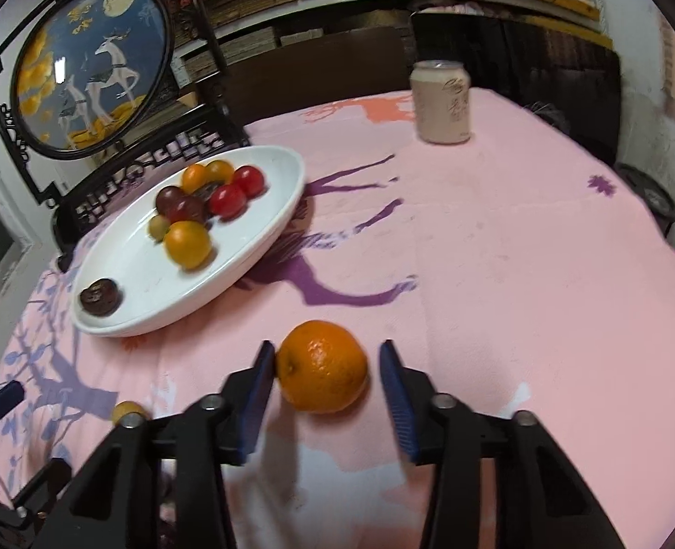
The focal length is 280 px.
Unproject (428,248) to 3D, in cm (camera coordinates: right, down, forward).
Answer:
(5.8, -1.6, 17.4)

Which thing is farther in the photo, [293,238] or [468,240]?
[293,238]

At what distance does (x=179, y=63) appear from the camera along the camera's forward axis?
78.3 cm

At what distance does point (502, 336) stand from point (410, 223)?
101 mm

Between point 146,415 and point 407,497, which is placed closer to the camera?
point 407,497

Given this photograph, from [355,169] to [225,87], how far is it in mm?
266

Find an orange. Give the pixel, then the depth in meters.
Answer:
[321, 367], 0.104 meters

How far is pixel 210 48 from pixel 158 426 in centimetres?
44.9

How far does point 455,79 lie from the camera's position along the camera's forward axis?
21.7 cm

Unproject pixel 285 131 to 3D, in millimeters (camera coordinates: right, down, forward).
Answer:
(-80, -222, 397)

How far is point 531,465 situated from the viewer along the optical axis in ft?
0.16

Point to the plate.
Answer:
(148, 275)

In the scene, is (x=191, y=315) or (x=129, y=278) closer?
(x=191, y=315)

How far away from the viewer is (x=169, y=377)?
0.15m

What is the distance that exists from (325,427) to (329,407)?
2.0cm

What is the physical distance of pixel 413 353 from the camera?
13.1 cm

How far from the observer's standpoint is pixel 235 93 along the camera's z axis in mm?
894

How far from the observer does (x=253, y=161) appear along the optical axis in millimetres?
287

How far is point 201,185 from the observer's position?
26.0cm
